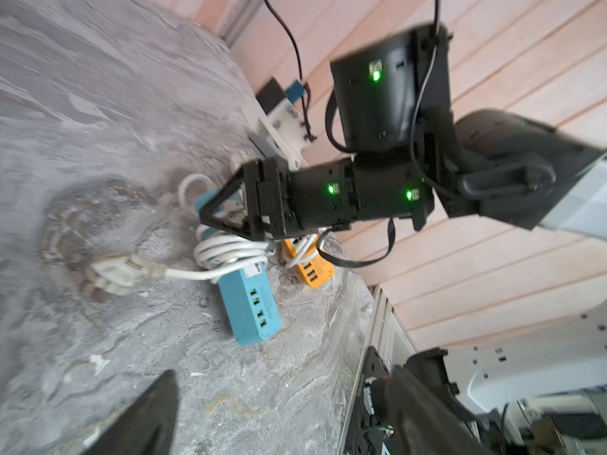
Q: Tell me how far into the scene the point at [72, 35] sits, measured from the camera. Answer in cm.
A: 28.0 cm
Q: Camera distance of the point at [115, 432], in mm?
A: 58 mm
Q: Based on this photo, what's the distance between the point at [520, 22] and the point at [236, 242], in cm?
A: 62.2 cm
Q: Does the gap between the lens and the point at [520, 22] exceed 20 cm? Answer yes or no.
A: yes
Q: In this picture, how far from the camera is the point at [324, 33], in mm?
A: 565 mm
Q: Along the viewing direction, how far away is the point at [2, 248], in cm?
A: 16.1 cm
